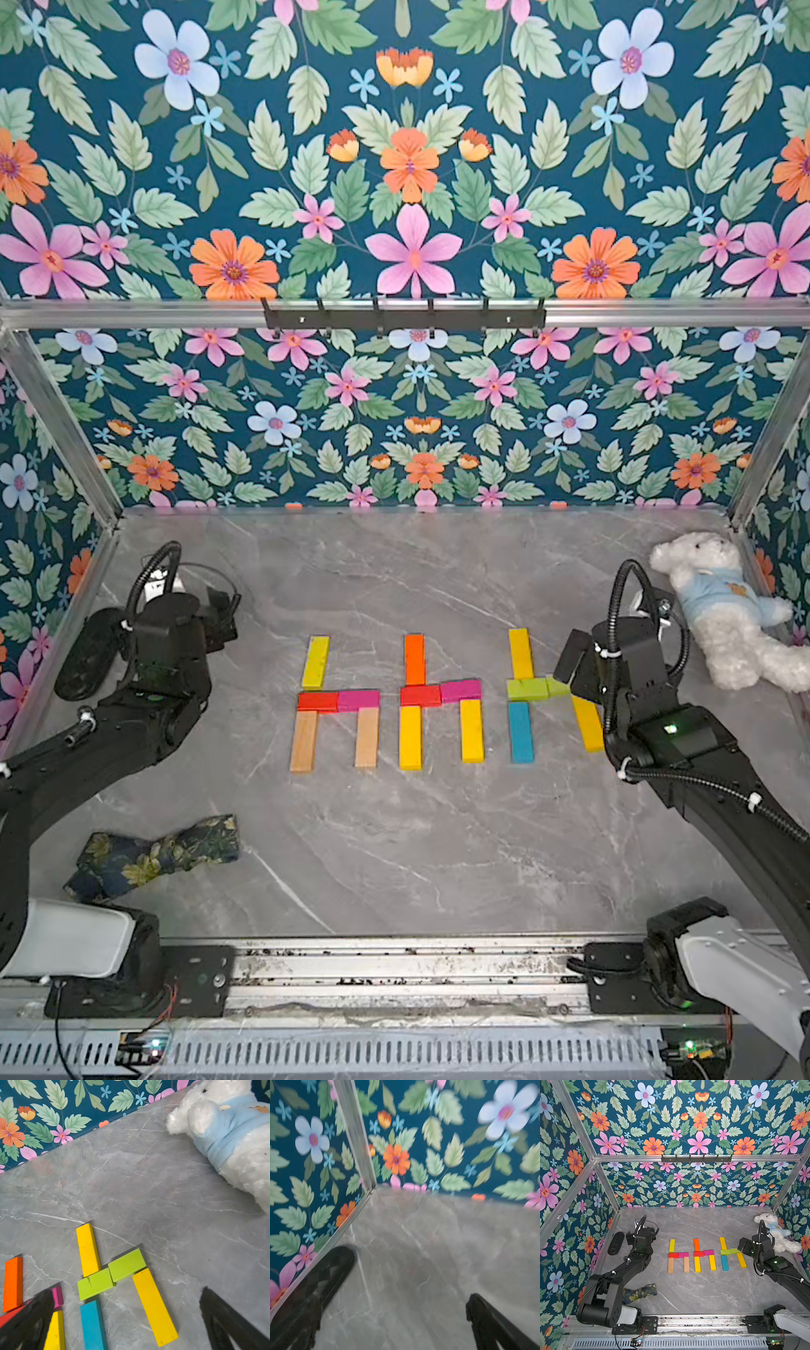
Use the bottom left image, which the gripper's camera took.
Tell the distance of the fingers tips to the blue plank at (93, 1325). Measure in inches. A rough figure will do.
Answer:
I'd put it at 7 inches.
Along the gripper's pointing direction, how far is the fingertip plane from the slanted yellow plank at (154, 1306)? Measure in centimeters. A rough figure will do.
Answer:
8 centimeters.
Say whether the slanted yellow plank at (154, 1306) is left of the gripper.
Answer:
No
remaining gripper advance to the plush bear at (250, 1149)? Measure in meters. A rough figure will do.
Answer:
Estimated 0.15 meters.
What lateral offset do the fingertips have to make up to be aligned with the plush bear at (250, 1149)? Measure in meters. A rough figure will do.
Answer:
0.17 meters to the right.
